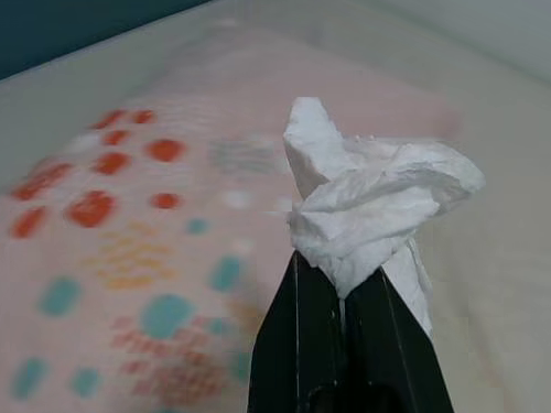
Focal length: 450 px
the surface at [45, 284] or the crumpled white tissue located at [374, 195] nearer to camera the crumpled white tissue located at [374, 195]
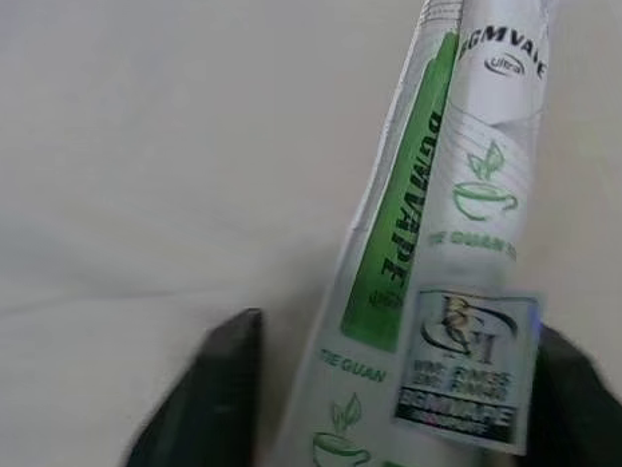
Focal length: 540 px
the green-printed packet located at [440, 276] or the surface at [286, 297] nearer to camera the green-printed packet located at [440, 276]
